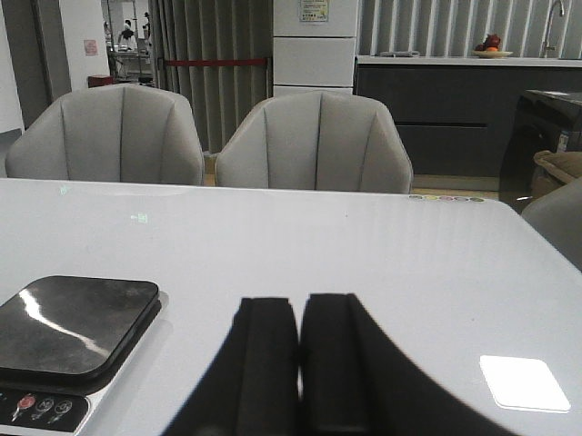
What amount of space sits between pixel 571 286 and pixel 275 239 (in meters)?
0.38

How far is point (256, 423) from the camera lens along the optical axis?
81 mm

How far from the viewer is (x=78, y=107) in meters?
1.17

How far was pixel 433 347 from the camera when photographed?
43.4 centimetres

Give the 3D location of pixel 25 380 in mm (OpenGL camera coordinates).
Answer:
(-202, -133, -346)

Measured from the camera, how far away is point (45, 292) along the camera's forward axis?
448 mm

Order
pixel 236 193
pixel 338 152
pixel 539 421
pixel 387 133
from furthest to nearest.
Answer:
pixel 338 152, pixel 387 133, pixel 236 193, pixel 539 421

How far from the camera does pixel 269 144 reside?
3.781ft

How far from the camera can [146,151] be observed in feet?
3.88

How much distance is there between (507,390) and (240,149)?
2.783 ft

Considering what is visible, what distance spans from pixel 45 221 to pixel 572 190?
0.85 meters

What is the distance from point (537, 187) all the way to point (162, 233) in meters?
1.35

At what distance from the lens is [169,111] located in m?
1.16

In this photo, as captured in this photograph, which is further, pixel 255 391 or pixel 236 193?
pixel 236 193

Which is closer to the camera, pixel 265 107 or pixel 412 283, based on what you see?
pixel 412 283

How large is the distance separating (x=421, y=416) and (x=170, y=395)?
13.36 inches

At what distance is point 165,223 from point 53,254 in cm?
16.8

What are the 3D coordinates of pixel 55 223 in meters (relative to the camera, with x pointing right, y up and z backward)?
(-0.373, -0.026, -0.722)

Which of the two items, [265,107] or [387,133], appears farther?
[265,107]

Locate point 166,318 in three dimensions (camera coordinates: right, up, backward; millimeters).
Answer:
(-128, -117, -474)

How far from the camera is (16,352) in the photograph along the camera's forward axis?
1.189 feet

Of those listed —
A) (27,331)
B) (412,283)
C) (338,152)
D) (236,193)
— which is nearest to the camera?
(27,331)

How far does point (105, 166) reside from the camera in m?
1.21
